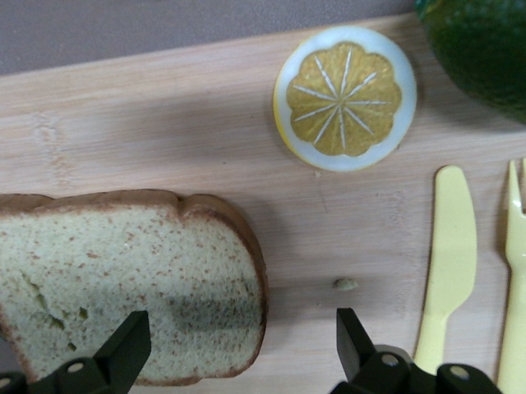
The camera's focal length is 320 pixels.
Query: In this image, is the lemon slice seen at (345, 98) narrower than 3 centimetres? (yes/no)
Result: No
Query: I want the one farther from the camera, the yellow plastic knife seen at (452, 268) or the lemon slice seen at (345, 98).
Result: The yellow plastic knife
